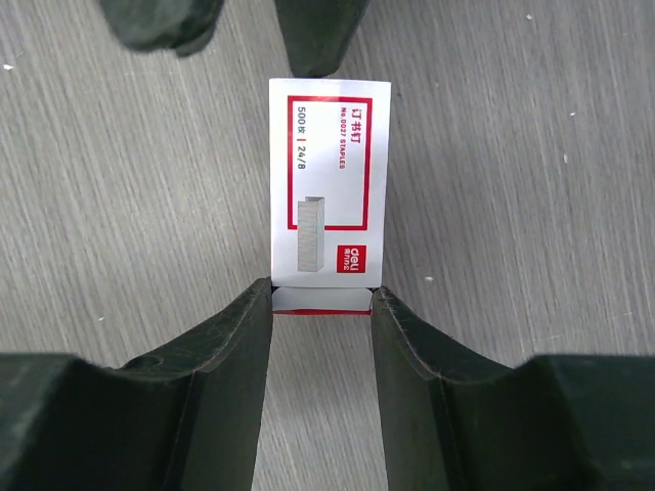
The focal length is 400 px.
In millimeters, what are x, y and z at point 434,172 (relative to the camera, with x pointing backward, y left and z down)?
(-192, -51, -35)

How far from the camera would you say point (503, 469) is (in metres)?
0.043

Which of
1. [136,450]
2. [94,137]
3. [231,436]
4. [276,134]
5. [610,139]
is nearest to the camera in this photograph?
[136,450]

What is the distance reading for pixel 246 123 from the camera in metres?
0.182

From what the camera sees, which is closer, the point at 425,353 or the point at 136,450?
the point at 136,450

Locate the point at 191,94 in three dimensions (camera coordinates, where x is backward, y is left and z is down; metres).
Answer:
(-0.179, 0.062, -0.068)

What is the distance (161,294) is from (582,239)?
0.210 m

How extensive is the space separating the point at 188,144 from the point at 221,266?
0.188 ft

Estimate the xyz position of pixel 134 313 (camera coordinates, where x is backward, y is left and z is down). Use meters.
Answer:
(-0.186, 0.091, 0.032)

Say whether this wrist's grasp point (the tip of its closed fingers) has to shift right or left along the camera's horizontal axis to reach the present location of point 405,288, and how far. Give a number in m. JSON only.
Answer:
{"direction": "right", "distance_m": 0.040}

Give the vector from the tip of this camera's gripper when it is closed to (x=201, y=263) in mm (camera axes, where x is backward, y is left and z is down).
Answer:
(-37, 57, -9)

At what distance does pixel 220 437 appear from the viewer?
0.072m

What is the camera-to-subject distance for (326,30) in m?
0.119

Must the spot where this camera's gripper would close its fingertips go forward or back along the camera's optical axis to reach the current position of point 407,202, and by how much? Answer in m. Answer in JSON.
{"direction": "forward", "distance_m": 0.043}

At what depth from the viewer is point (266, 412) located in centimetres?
19.6

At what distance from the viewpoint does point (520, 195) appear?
0.197 metres

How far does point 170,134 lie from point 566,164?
0.627 feet

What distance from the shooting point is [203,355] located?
0.081m

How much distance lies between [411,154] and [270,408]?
5.55 inches

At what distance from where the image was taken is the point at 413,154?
0.625ft

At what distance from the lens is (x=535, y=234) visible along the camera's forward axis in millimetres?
200

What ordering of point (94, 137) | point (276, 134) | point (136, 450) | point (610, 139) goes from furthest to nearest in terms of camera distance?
1. point (610, 139)
2. point (94, 137)
3. point (276, 134)
4. point (136, 450)

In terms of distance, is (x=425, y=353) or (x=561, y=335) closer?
(x=425, y=353)

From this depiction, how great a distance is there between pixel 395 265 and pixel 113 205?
0.134m

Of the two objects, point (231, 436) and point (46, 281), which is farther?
point (46, 281)

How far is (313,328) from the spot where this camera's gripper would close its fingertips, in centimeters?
5.0

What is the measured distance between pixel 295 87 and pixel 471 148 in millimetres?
106
